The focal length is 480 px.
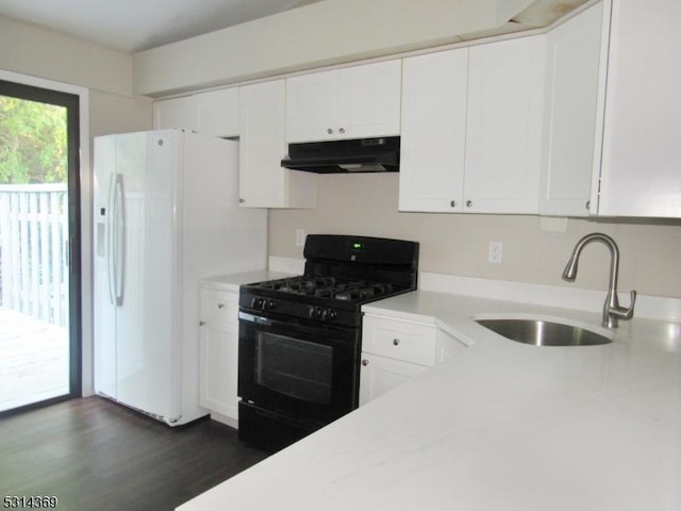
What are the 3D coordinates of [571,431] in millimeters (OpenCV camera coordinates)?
(472, 359, 970)

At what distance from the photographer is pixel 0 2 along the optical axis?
2.70 m

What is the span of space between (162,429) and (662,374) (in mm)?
2667

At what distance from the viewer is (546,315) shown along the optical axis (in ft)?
7.19

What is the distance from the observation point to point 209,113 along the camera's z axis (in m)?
3.23

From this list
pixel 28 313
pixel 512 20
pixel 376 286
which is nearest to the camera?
pixel 512 20

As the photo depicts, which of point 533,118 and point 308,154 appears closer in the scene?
point 533,118

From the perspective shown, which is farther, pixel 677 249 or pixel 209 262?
pixel 209 262

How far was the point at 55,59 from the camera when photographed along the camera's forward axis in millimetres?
3125

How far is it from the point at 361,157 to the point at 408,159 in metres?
0.24

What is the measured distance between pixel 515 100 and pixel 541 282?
35.9 inches

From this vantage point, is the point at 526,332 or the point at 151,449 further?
the point at 151,449

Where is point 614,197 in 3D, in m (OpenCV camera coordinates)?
(0.96, -0.20, 1.66)

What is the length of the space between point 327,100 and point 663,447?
2.27m

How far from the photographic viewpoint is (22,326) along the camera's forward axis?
321 centimetres

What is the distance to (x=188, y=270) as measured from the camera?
2.90m

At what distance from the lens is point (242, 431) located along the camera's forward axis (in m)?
2.75

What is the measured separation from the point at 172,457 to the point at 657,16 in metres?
2.92

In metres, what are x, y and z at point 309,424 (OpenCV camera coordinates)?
(-0.16, 0.87, 2.45)

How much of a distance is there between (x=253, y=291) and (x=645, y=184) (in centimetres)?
189

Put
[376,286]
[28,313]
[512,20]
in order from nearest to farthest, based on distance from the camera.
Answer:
[512,20]
[376,286]
[28,313]

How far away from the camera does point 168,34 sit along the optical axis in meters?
3.21

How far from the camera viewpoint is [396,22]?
230 centimetres
